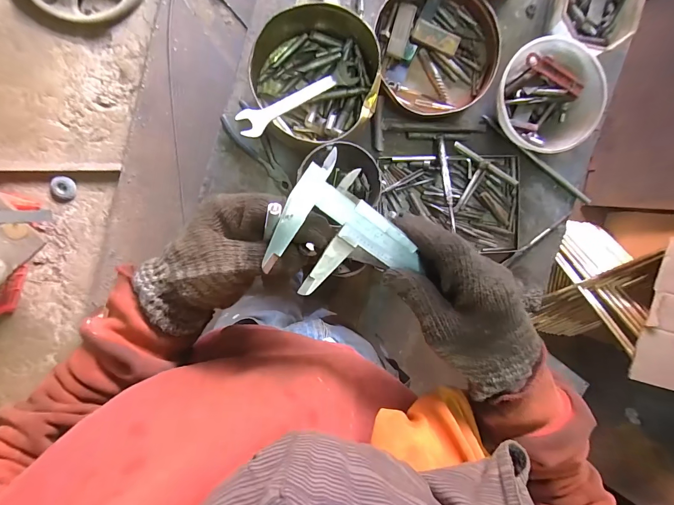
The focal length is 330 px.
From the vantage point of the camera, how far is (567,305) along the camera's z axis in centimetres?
116.1

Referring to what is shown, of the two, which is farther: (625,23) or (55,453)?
(625,23)

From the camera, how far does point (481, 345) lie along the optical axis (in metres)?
0.249

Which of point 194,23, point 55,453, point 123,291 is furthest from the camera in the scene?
point 194,23

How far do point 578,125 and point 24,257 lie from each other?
1487 millimetres

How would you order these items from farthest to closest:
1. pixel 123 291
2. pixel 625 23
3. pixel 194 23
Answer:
1. pixel 194 23
2. pixel 625 23
3. pixel 123 291

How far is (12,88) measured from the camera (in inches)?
44.06

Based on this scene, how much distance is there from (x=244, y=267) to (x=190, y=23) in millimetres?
1232

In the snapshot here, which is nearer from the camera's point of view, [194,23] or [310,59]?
[310,59]

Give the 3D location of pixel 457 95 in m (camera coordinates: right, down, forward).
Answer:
(0.203, -0.265, 0.555)

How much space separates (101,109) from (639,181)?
1914 mm

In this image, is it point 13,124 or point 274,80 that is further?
point 13,124

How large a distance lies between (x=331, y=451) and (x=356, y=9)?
0.607 metres

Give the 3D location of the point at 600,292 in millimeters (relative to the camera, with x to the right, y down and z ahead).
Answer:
(845, 129, 1056)

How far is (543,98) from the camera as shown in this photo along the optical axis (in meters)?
0.516

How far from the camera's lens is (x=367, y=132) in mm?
540

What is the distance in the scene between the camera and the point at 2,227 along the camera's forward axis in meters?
1.015

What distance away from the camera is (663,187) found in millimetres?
1115

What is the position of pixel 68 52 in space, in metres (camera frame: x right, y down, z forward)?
(-0.900, -0.672, 1.103)

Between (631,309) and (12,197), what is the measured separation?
202.5 cm

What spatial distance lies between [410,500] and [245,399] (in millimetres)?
150

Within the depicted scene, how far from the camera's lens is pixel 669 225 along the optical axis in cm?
100.8

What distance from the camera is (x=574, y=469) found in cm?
25.7
